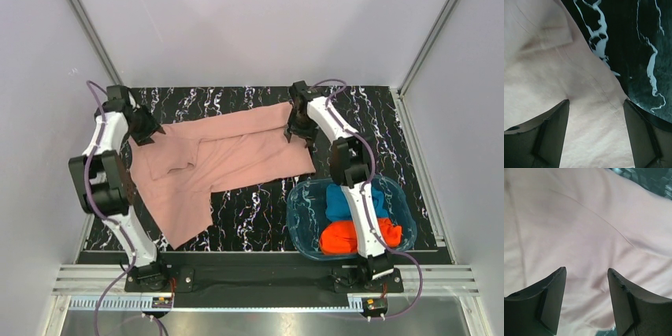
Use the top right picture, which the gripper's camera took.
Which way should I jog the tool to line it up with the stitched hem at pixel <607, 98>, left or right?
right
